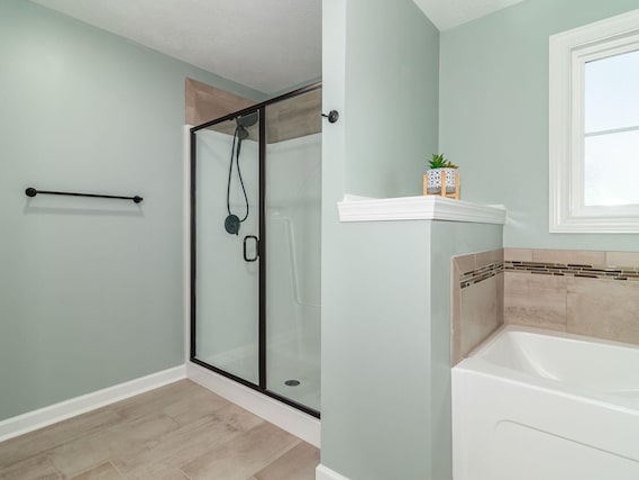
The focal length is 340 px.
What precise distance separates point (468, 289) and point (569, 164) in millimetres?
909

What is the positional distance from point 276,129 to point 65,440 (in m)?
2.13

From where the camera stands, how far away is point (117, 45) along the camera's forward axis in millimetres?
2166

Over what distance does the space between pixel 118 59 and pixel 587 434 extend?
299 centimetres

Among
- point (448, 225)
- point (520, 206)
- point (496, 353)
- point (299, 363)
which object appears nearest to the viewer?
point (448, 225)

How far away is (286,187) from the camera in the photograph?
235 centimetres

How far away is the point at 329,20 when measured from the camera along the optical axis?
145 centimetres

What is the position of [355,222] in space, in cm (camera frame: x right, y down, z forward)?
(14, -7, 140)

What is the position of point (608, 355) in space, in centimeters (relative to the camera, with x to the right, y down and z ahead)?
(129, 52, 159)

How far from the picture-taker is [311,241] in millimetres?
2398

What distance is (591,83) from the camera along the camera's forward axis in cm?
178

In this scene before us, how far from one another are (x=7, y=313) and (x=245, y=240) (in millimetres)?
1373

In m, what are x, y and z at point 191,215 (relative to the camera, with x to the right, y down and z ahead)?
(-0.98, -0.19, 2.56)

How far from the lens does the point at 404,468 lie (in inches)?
50.0

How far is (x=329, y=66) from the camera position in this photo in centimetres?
146

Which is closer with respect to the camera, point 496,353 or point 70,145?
point 496,353

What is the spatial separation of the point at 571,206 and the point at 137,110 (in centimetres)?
265

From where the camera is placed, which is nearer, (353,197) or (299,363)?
(353,197)

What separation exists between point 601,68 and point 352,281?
166 cm

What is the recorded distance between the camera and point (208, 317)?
2.61m

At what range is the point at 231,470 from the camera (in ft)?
5.13

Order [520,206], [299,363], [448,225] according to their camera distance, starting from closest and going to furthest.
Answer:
[448,225] → [520,206] → [299,363]

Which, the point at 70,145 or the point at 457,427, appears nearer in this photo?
the point at 457,427
